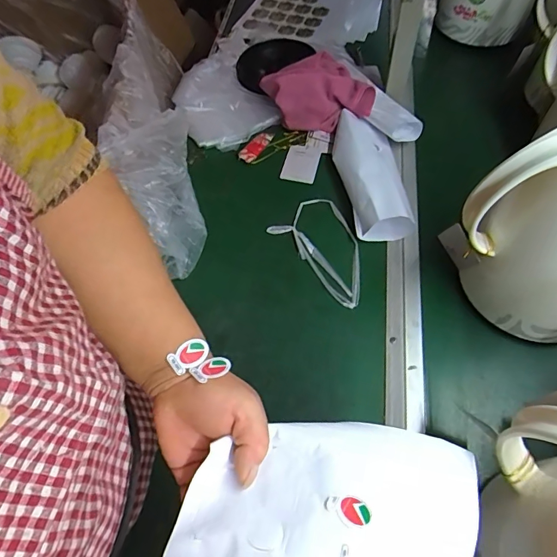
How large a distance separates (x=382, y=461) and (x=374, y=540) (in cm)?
4.6

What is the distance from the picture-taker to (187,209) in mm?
506

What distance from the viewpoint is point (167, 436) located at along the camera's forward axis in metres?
0.320

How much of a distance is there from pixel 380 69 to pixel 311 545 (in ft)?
2.351

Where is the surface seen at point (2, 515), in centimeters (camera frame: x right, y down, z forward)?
(-12.9, 11.1, 20.8)

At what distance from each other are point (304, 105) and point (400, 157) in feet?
0.563

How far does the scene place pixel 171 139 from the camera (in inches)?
22.09

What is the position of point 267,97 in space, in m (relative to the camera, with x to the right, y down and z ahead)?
(-0.019, -0.299, 0.697)

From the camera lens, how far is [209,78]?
28.78 inches

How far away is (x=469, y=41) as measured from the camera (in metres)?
0.777

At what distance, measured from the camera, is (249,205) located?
1.982 feet

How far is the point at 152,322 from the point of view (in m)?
0.320

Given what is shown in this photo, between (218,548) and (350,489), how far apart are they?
93 mm

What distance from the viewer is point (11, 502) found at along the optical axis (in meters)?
0.213

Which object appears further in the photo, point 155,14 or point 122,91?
point 155,14

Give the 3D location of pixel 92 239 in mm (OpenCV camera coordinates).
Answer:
(-136, -29, 316)

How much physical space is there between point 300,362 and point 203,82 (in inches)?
20.03

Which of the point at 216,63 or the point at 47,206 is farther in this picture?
the point at 216,63

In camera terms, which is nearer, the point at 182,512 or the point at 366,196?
the point at 182,512

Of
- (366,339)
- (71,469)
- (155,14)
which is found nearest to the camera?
(71,469)

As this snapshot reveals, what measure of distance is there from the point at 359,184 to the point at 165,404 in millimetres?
376

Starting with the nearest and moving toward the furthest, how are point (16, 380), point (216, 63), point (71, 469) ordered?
point (16, 380) < point (71, 469) < point (216, 63)

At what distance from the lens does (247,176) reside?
2.077ft
